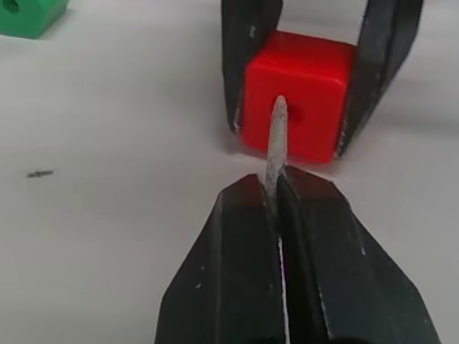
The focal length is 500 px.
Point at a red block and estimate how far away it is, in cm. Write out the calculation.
Location: (296, 92)
Edge pixels: (243, 87), (345, 106)
Size in the image = √((345 − 243)² + (106 − 87)²) = 104 px
Physical size ≈ 3.0 cm
Distance = focal length × physical size / size in the image = 500 × 3.0 / 104 = 14.4 cm
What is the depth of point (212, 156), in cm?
15.8
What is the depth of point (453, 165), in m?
0.158
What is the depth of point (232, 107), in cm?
15.5
